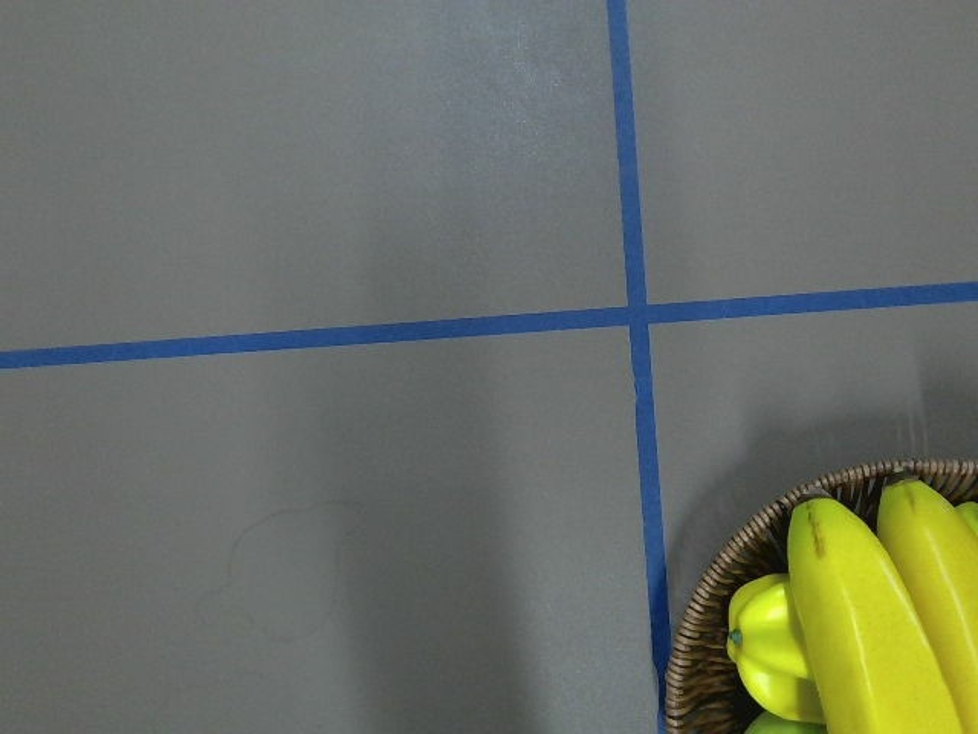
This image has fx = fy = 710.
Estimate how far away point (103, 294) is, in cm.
40.0
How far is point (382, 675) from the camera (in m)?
0.376
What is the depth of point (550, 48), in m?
0.385
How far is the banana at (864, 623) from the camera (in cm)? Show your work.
True size ≈ 4.1 cm
Edges: (805, 644), (912, 607)
Apparent size = √((912 − 805)² + (644 − 607)²) = 113 px
Depth = focal length × true size ÷ apparent size = 710 × 4.1 ÷ 113 = 25.8 cm
